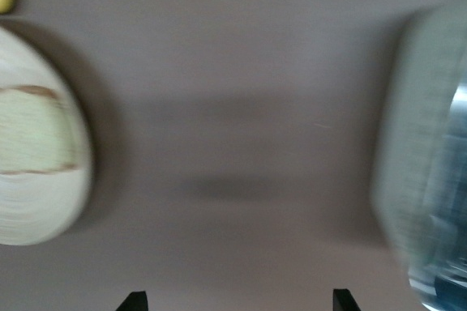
Input: To have my jaws aim straight at the toast, which way in my camera view: up or down?
Output: Up.
Input: Teleop check — nudging the hand 0.1 metres forward, would it still be short of the toaster? Yes or no?
Output: No.
Input: which way to nudge the arm for the toaster, left or right
Output: Right.
Input: How far does the plate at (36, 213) lie from the point of view of this shot?
Output: Around 0.456 metres.
Input: Determine if the end effector, advanced 0.1 metres along its pointing direction, would still be short of the toast. Yes or no?
Output: Yes.
Input: sideways offset the toast vs gripper
Output: 0.296 metres left.
